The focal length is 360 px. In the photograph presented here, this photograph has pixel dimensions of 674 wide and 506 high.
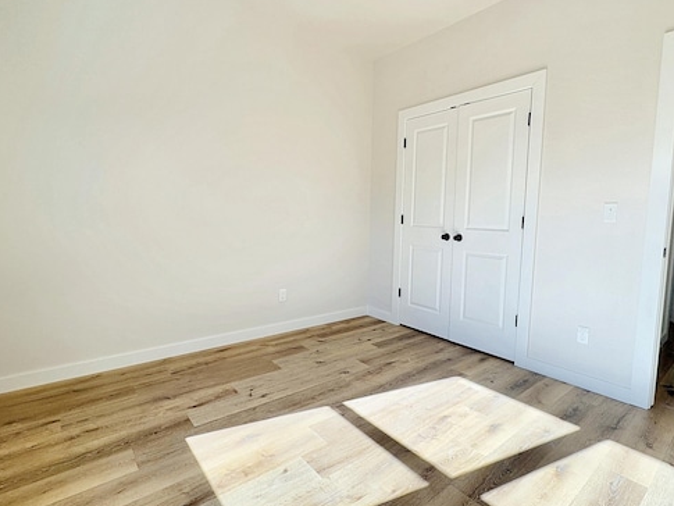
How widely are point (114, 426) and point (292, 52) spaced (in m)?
3.06

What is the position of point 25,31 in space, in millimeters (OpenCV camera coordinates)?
(-1829, -1317, 2301)

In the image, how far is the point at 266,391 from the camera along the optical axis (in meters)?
2.38

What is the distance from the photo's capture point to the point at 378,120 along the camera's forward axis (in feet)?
12.5

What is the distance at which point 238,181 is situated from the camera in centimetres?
311

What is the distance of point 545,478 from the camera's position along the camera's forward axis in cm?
151

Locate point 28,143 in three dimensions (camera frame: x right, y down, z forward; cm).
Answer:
(-186, -66, 236)

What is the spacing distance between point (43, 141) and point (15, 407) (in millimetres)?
1584

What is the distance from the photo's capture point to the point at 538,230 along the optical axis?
8.18 feet

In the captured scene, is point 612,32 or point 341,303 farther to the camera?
point 341,303

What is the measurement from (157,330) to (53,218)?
1.01 meters

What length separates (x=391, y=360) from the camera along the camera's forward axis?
9.28 ft

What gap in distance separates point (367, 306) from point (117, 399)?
2.46 metres

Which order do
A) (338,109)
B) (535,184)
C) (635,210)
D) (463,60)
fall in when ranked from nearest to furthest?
1. (635,210)
2. (535,184)
3. (463,60)
4. (338,109)

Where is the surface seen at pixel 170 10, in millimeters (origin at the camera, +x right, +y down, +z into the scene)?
(-1174, -1735, 2689)

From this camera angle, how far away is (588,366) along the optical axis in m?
2.29

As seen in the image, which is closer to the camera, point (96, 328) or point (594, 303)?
point (594, 303)

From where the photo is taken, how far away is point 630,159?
6.70ft

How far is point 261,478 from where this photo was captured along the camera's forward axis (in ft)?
5.24

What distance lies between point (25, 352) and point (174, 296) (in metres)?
0.89

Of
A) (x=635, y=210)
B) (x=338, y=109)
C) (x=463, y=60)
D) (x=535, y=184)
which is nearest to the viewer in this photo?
(x=635, y=210)

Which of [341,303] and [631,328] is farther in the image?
[341,303]

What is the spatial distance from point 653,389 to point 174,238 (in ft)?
11.1
